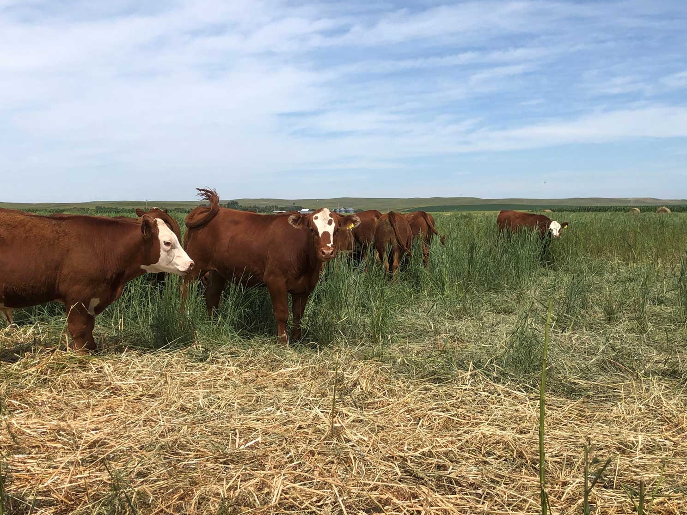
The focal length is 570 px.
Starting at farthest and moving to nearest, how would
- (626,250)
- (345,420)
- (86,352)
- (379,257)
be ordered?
(626,250) → (379,257) → (86,352) → (345,420)

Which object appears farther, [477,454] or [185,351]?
[185,351]

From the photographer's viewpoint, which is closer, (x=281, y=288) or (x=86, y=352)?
(x=86, y=352)

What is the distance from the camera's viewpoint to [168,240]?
17.5ft

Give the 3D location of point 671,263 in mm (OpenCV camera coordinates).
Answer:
(6766, 120, 11686)

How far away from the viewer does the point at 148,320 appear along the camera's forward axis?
5889mm

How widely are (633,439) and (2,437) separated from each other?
3815 mm

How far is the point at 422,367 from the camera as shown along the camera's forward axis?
192 inches

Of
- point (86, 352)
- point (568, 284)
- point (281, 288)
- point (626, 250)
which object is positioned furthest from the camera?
point (626, 250)

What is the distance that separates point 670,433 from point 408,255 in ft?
24.3

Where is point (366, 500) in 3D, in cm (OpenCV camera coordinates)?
(12, 120, 278)

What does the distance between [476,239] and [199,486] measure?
9.98 meters

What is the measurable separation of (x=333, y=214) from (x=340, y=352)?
57.5 inches

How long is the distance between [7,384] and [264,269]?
2.64 m

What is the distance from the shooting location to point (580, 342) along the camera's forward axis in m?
5.72

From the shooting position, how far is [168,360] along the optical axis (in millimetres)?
5030

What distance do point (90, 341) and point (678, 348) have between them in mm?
5567

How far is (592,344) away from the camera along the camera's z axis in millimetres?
5600

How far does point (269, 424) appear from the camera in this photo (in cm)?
364

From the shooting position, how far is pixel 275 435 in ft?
11.4

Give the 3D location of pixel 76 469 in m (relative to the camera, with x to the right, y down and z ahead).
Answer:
(-1.42, 1.13, 3.05)

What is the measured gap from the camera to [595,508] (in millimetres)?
2650

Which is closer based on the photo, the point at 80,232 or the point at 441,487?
the point at 441,487
